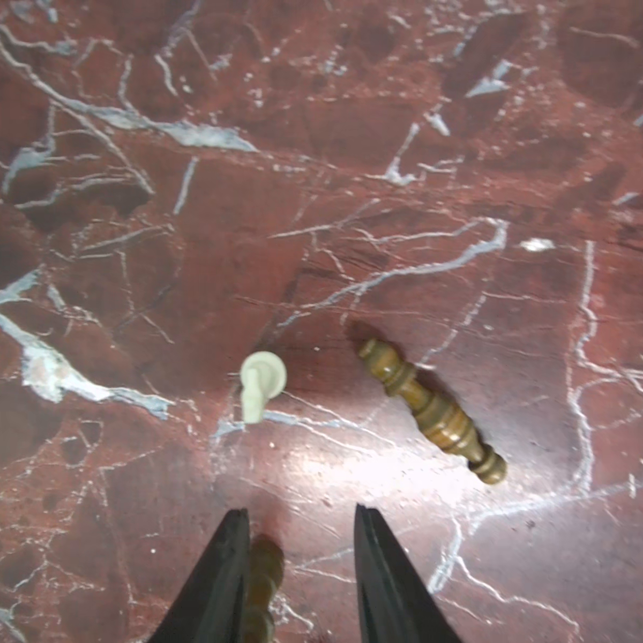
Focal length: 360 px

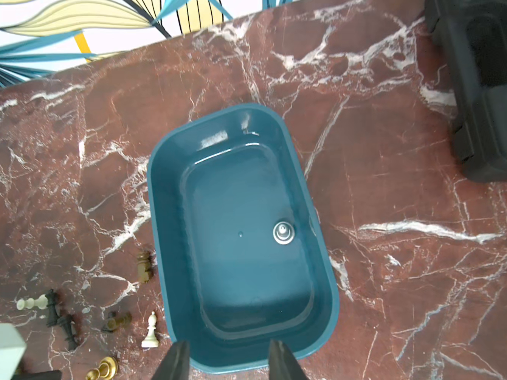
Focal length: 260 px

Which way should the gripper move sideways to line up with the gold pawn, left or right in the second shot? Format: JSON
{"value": "left"}
